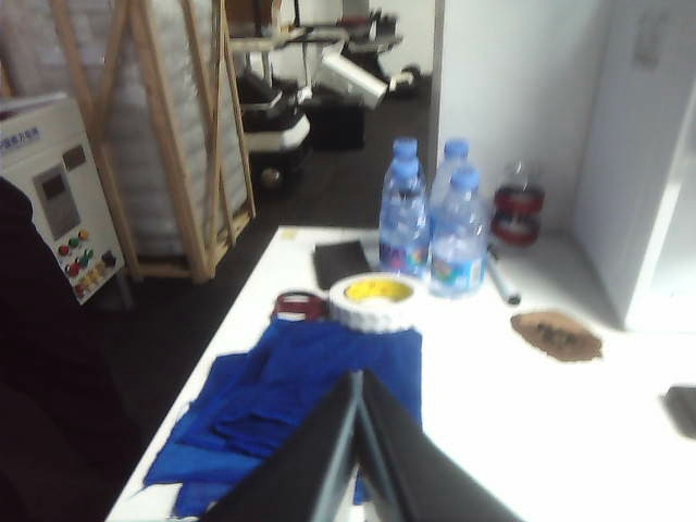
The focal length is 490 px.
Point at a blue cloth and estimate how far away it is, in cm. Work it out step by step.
Pixel: (295, 396)
Edges: (162, 447), (421, 341)
Size in the image = sqrt((421 - 162)^2 + (447 - 341)^2) = 280 px
True size ≈ 26.6 cm
Distance from the camera = focal length * true size / size in the image = 490 * 26.6 / 280 = 46.5 cm
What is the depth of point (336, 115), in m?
3.04
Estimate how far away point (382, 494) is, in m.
0.07
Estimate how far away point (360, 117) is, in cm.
306.4
